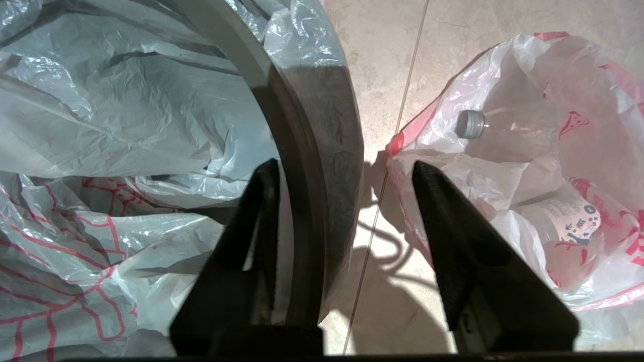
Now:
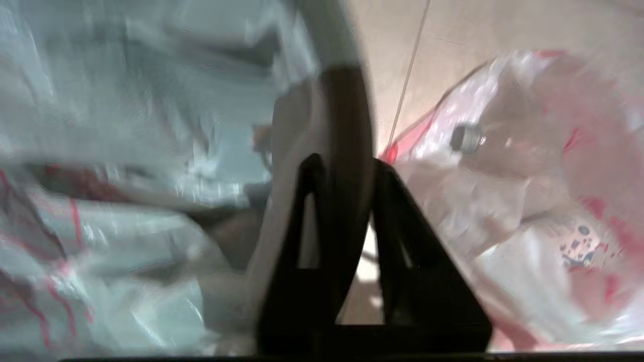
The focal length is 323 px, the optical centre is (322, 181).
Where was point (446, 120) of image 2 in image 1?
[450, 108]
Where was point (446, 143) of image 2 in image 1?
[450, 130]
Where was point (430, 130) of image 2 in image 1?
[435, 118]
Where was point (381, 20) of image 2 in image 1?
[384, 9]
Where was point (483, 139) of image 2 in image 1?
[486, 125]
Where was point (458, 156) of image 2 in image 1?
[463, 142]
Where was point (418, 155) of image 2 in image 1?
[424, 143]
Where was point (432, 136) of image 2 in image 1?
[437, 124]
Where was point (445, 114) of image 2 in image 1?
[449, 101]
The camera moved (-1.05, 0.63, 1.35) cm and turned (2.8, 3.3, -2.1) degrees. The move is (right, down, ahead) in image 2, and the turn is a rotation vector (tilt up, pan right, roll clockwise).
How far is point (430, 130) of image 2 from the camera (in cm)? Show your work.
Match in image 1: (435, 118)
Lens distortion: small
Without the rotation = (435, 118) rotated by (-2.8, -3.3, 2.1) degrees = (416, 139)
Shift in x = 416 − 430 = -14 px
Pixels from centre = 416 − 322 = 94 px
Depth = (focal length × move right − pixels from centre × move ahead) / shift = (323 × (-1.05) − 94 × 1.35) / (-14) = (-339.15 − 126.9) / (-14) = -466.05 / (-14) = 33.3 cm
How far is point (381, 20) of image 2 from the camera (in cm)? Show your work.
Match in image 1: (384, 9)
Lens distortion: small
Without the rotation = (384, 9) rotated by (-2.8, -3.3, 2.1) degrees = (369, 32)
Shift in x = 369 − 381 = -12 px
Pixels from centre = 369 − 322 = 47 px
Depth = (focal length × move right − pixels from centre × move ahead) / shift = (323 × (-1.05) − 47 × 1.35) / (-12) = (-339.15 − 63.45) / (-12) = -402.6 / (-12) = 33.6 cm
